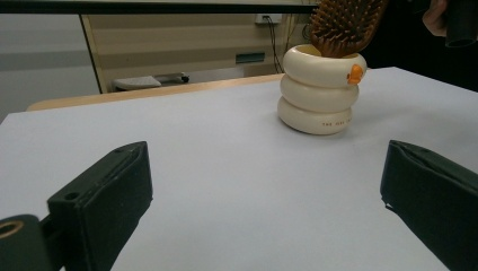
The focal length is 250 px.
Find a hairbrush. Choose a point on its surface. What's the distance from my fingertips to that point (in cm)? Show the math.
Where the fingertips would meet: pixel (260, 151), depth ≈ 11.4 cm
Hairbrush: pixel (344, 19), depth ≈ 29.0 cm
Forward = object depth - fingertip depth = 29.0 - 11.4 = 17.6 cm
Right of the fingertips ≈ 11.5 cm
Down from the fingertips ≈ -14.5 cm
Distance = √(forward² + right² + down²) = √(17.6² + 11.5² + (-14.5)²) = 25.5 cm
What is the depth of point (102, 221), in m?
0.062
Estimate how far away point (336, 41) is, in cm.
30.0
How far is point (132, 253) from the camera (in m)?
0.173
